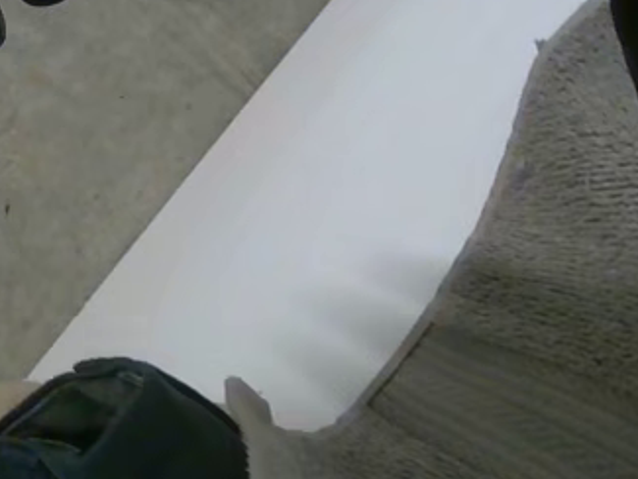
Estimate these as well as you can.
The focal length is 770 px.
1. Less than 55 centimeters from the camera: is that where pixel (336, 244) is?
yes
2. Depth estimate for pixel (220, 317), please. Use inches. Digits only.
16.4
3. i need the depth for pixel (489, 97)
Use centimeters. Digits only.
35.6
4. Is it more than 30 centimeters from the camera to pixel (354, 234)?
yes
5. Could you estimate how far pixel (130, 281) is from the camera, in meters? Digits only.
0.592
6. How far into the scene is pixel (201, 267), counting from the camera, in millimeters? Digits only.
491
